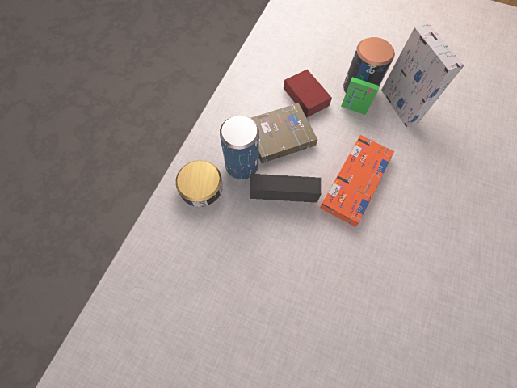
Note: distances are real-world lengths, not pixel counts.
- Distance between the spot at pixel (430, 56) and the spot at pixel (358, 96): 141 mm
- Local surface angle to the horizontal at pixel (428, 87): 90°
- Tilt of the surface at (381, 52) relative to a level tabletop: 0°
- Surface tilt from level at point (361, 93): 90°
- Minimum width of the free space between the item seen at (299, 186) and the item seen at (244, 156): 10 mm
